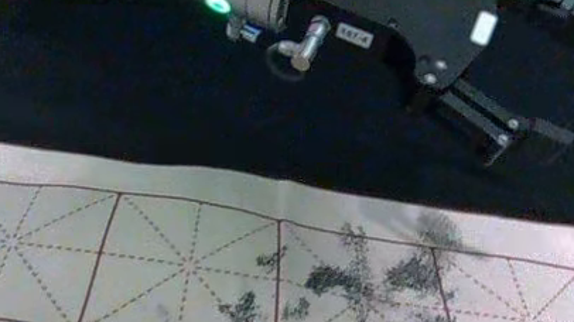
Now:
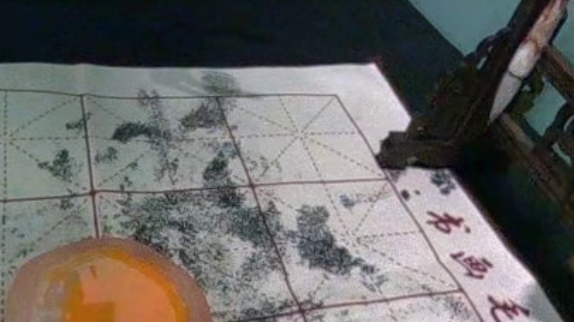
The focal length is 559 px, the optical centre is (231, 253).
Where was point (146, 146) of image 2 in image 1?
[342, 303]
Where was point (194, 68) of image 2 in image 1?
[410, 204]
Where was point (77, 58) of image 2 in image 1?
[281, 172]
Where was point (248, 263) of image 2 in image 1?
out of view
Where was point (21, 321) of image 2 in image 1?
out of view
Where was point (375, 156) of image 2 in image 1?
out of view
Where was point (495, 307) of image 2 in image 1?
out of view
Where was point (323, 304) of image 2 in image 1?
out of view
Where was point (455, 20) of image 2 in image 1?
out of view
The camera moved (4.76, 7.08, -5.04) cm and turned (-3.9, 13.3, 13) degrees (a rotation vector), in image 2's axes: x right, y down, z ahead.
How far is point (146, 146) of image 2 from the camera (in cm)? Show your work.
Same point in image 1: (342, 303)
Lens distortion: small
With the camera's turn undone = (342, 303) rotated by (3.9, -13.3, -13) degrees = (216, 253)
Parallax in y = 253 − 146 = 107 px
Pixels from centre = 253 − 253 = 0 px
Depth = (focal length × move down − pixels from centre × move ahead) / parallax = (559 × 7.08 − 0 × (-5.04)) / 107 = (3957.72 − 0) / 107 = 3957.72 / 107 = 37.0 cm
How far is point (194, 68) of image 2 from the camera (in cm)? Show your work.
Same point in image 1: (410, 204)
Lens distortion: small
With the camera's turn undone = (410, 204) rotated by (3.9, -13.3, -13) degrees = (258, 145)
Parallax in y = 145 − 68 = 77 px
Pixels from centre = 145 − 253 = -108 px
Depth = (focal length × move down − pixels from centre × move ahead) / parallax = (559 × 7.08 − (-108) × (-5.04)) / 77 = (3957.72 − 544.32) / 77 = 3413.4 / 77 = 44.3 cm
